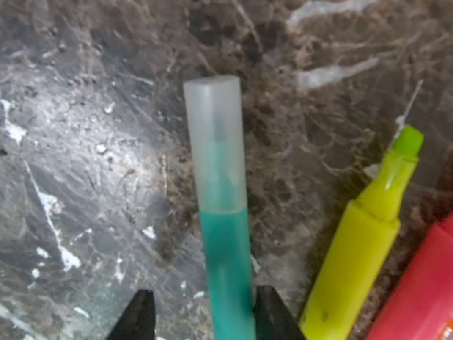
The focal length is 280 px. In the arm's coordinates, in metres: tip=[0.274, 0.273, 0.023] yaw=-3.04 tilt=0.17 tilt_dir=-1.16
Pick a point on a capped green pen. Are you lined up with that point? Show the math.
Capped green pen: pixel (227, 250)
Where the gripper would land: (205, 302)
Gap right in the image: about 0.007 m
Gap up in the image: about 0.021 m
Image right, in the arm's axes = (cos(yaw), sin(yaw)) = (cos(-3.04), sin(-3.04)) = (-0.995, -0.101)
Image up, in the arm's axes = (-sin(yaw), cos(yaw)) = (0.101, -0.995)
Move = gap right * image right + gap up * image up = 0.007 * (-0.995, -0.101) + 0.021 * (0.101, -0.995) = (-0.005, -0.022) m
Target = tip + move = (0.274, 0.273) + (-0.005, -0.022) = (0.269, 0.251) m
Length of the move = sqrt((-0.005)^2 + (-0.022)^2) = 0.023 m
Lined up (within 0.02 m)? 0.023 >= 0.02, so no
